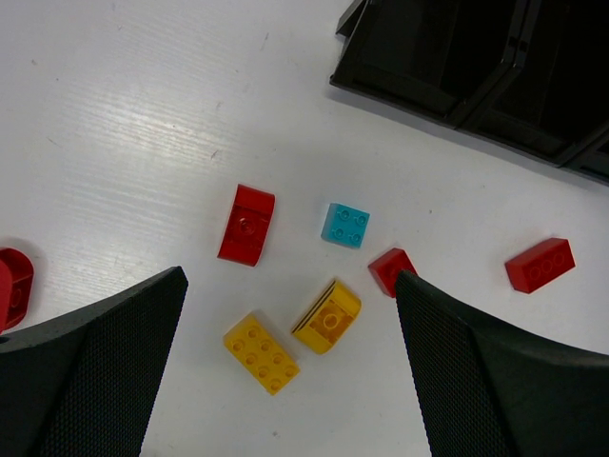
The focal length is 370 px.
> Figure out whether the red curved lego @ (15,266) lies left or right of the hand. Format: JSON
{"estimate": "left"}
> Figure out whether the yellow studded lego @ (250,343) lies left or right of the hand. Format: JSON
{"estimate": "left"}
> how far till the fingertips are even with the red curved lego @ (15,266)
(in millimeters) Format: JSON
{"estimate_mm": 61}
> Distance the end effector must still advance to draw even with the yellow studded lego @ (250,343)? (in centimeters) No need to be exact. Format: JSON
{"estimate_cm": 4}
